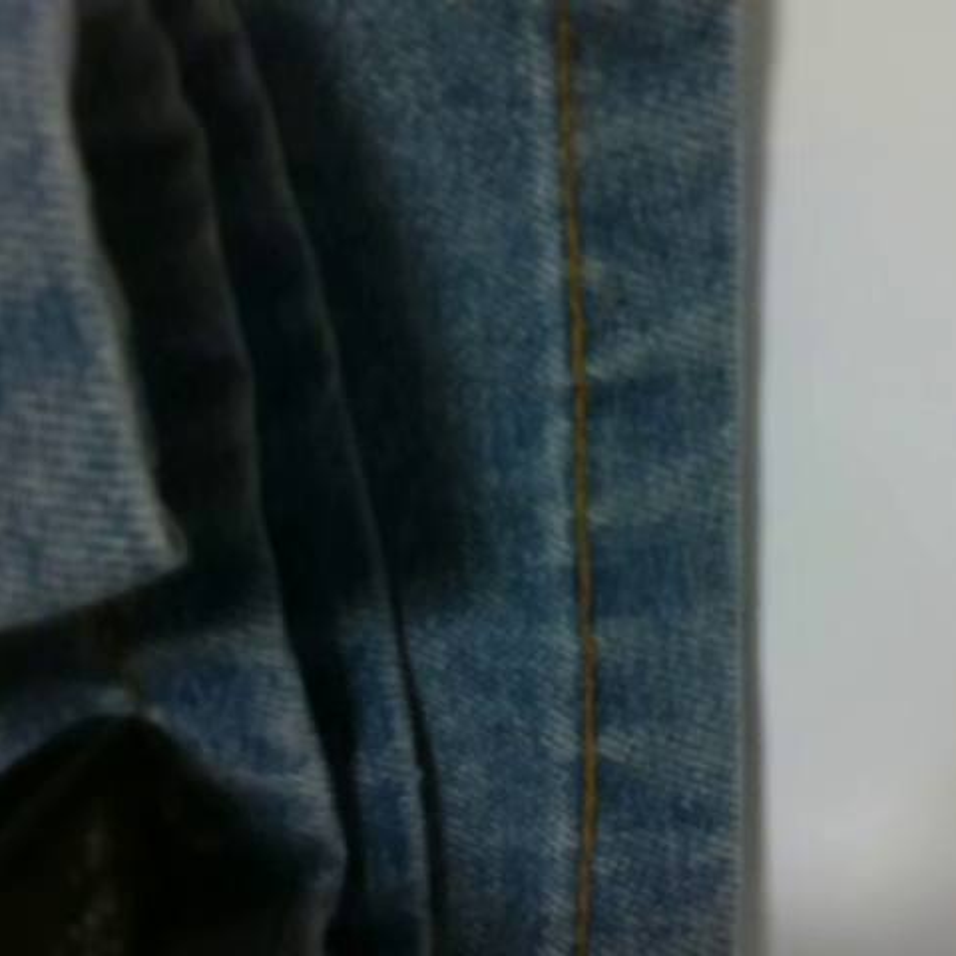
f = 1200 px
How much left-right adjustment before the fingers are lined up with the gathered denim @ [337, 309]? left 2.5 cm
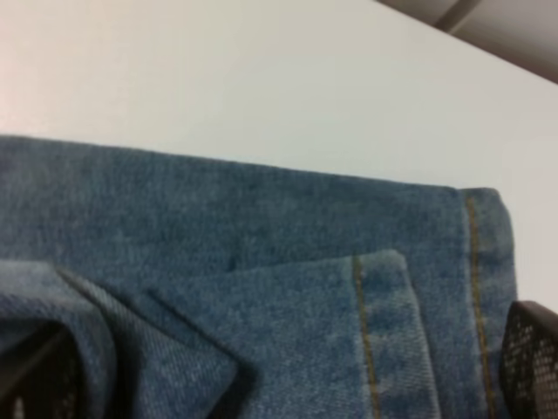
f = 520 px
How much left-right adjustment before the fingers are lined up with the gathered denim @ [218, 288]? left 2.0 cm
